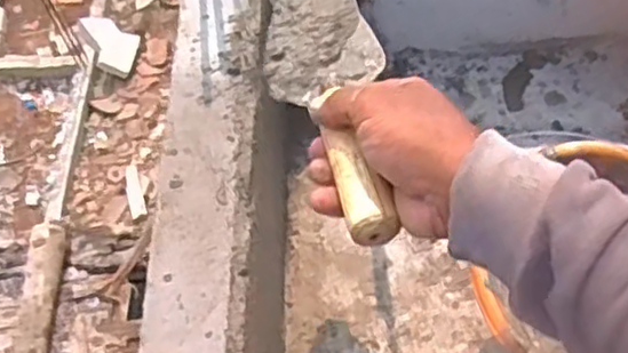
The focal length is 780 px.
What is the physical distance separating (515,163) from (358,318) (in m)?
0.498

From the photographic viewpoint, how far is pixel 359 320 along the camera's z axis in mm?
880

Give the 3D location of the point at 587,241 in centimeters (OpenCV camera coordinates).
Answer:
(13.7, 3.3, 38.8)

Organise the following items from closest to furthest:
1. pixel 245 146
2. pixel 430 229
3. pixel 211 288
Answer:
pixel 430 229 < pixel 211 288 < pixel 245 146

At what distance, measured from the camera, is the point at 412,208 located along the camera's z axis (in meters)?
0.454

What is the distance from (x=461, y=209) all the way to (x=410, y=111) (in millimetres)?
62

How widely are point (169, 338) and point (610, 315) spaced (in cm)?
37.5

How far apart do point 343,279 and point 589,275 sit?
0.532 meters

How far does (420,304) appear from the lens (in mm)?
884

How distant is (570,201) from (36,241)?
3.893 feet

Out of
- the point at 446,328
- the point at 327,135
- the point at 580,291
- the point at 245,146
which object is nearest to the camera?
the point at 580,291

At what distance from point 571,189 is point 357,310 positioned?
0.513 metres

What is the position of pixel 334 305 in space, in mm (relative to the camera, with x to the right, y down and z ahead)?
(24, 148, 892)

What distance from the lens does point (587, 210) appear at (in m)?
0.396

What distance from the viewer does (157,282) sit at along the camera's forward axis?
0.670 metres

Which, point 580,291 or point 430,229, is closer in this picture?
point 580,291

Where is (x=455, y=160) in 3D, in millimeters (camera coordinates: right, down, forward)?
(78, -9, 426)

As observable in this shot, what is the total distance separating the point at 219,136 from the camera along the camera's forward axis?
0.737 m

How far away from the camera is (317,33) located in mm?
626

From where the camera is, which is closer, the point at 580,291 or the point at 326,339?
the point at 580,291

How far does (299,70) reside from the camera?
62.0 cm

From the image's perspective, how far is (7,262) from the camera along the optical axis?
4.771 ft

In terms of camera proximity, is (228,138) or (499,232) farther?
(228,138)
